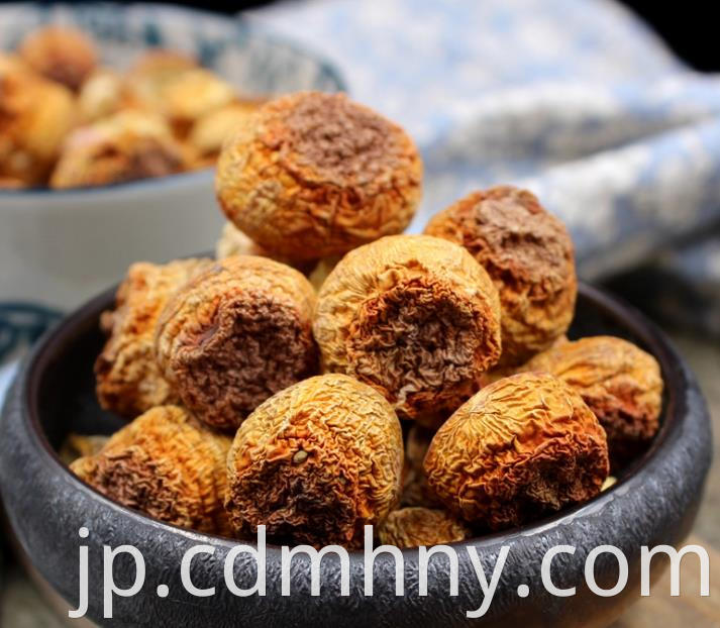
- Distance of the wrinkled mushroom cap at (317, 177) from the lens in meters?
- 0.224 meters.
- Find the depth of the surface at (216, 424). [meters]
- 0.215 meters.
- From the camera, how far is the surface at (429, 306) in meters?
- 0.206 meters.
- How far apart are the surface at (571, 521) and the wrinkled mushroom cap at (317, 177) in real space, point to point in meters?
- 0.062 meters.
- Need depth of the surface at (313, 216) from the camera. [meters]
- 0.223 meters.
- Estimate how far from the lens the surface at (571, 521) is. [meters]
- 0.203 meters.
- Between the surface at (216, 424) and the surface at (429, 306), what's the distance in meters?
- 0.035 meters.
